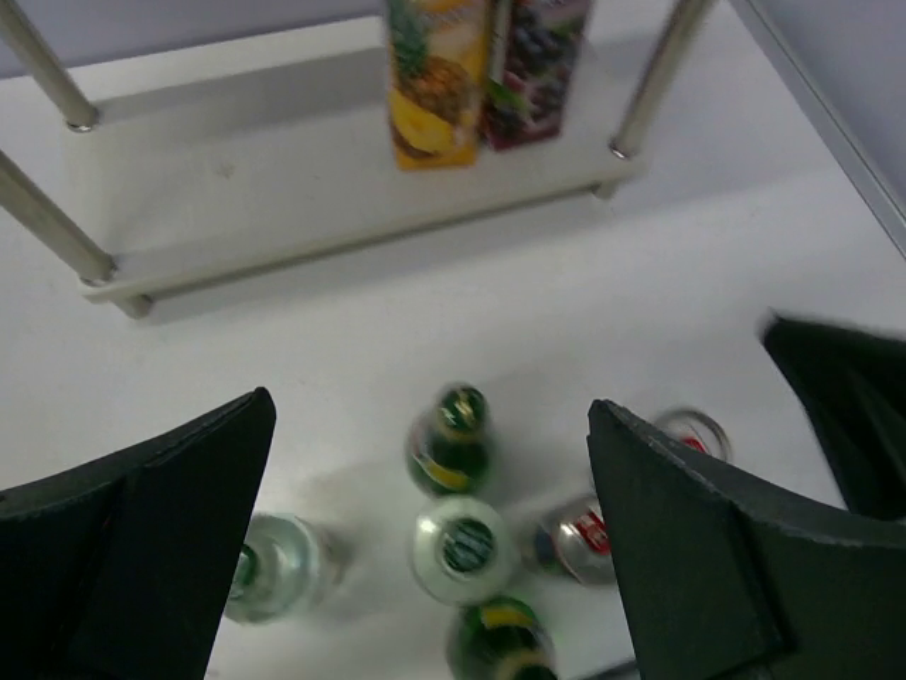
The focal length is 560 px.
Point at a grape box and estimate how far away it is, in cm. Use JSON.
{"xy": [535, 31], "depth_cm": 38.3}
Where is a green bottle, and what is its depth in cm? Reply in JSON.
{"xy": [448, 445], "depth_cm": 31.3}
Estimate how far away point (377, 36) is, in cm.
62.2
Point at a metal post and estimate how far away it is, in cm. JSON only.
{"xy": [23, 38], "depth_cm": 40.8}
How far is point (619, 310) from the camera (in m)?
0.518
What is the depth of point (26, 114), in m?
0.563
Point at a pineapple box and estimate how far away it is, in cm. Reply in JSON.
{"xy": [439, 36], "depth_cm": 35.5}
